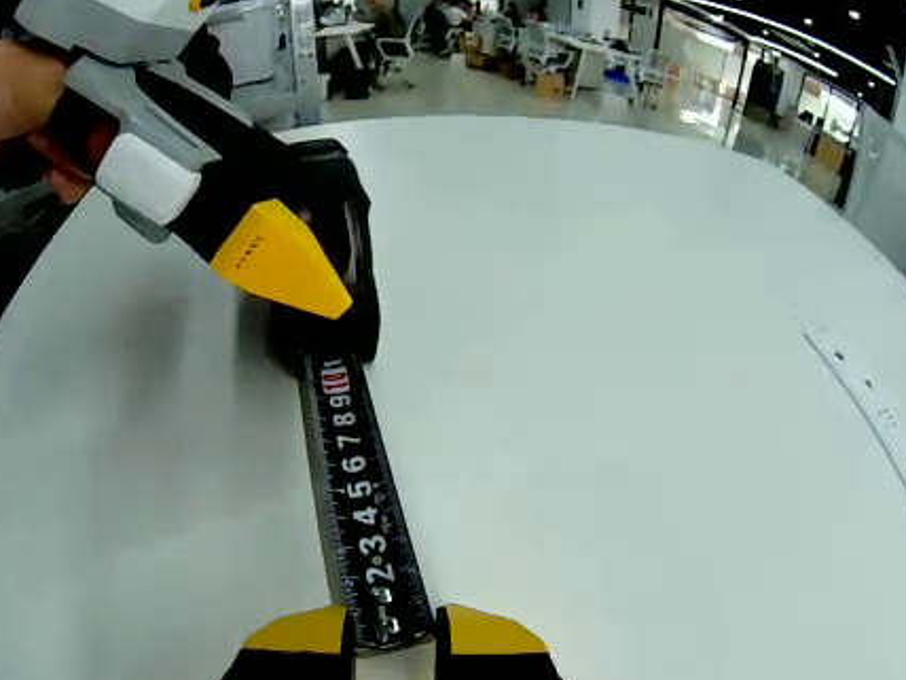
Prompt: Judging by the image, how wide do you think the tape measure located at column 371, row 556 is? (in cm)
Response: 2.4 centimeters

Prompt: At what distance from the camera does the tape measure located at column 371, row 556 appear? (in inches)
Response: 4.8 inches

